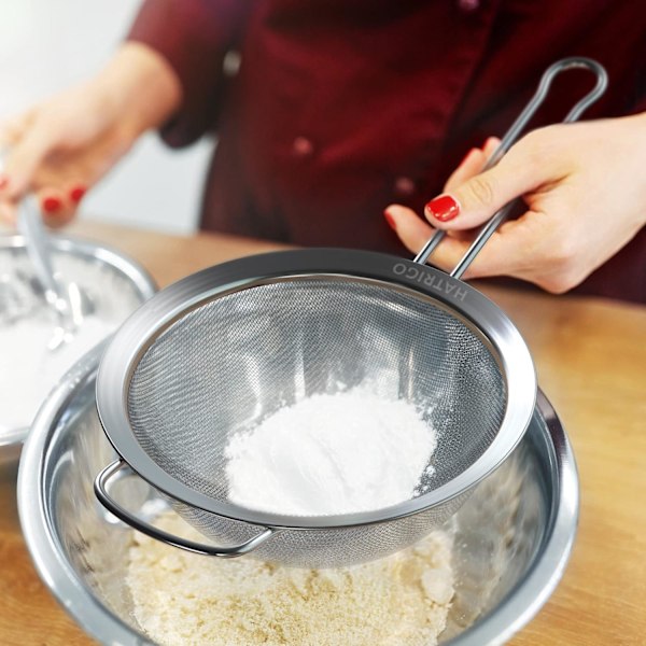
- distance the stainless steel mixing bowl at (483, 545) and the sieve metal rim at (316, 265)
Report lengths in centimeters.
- ~15.4 centimeters
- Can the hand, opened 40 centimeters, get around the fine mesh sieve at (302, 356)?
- yes
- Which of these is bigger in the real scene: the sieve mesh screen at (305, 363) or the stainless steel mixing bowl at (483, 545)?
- the stainless steel mixing bowl
